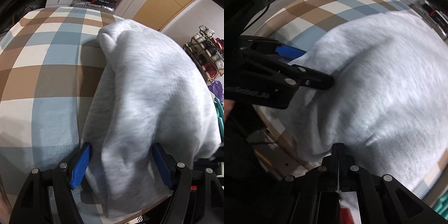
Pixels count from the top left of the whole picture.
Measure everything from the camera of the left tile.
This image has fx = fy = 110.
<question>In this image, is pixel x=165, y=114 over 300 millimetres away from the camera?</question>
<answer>no</answer>
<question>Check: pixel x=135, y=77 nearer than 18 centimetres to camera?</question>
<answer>yes</answer>
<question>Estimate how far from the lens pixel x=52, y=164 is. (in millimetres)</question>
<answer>104 millimetres or so.</answer>
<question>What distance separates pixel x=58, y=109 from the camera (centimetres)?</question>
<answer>Looks like 13.1 centimetres.</answer>
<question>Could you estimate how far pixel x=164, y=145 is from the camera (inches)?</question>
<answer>I'd estimate 4.5 inches.</answer>
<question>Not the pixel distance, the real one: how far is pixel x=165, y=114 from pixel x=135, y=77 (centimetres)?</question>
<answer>Roughly 5.3 centimetres in a straight line.</answer>
